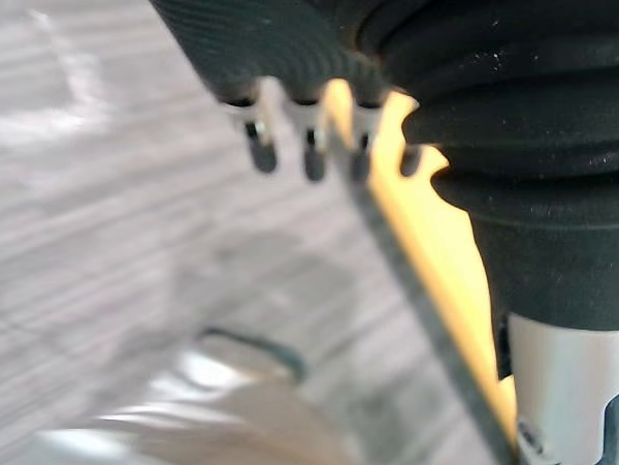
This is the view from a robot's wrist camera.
### How far into the scene is the surface at [398, 341], counting from the camera? I need it in inches. Leave out the unit.
24.1

### How far into the scene is the surface at [606, 169], counting from the camera? I need it in inches. Leave out the unit.
1.9

### What depth would a depth sensor at the camera report for the surface at [289, 14]? I need it in inches. Leave out the unit.
2.8

### Is the surface at [3, 240] farther from the camera than the surface at [612, 41], or is it the other way around?
surface at [3, 240]

### Between the surface at [3, 240] and the surface at [398, 341], what's the distance? I need it in inches. Leave out the unit.
26.7

### Quick one: depth of the surface at [132, 166]? I need it in inches. Leave out the unit.
22.2

### distance from the surface at [132, 166] to the surface at [606, 169]? I need it in inches. Leave out the unit.
25.0

### Please verify whether the lens is less than 30 inches from the surface at [359, 424].
Yes.

